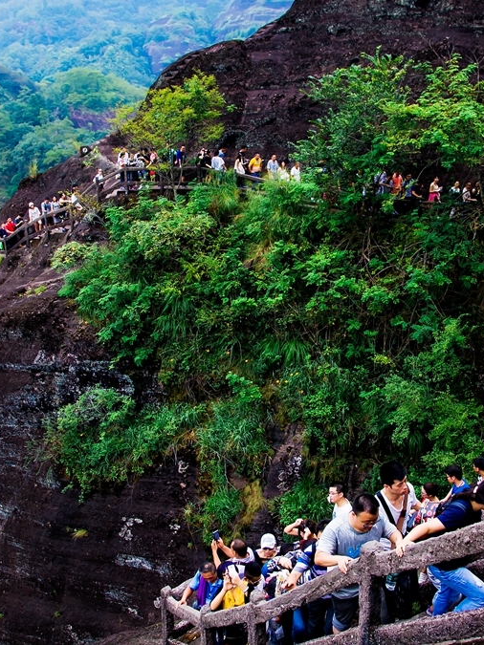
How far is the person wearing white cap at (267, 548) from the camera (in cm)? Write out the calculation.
Endpoints: (265, 533), (265, 562)
Actual size ≈ 32.6 cm
Size in pixels = 562 - 533 = 29 px
Focal length ≈ 670 px
Distance = focal length * actual size / size in pixels = 670 * 32.6 / 29 = 753.2 cm
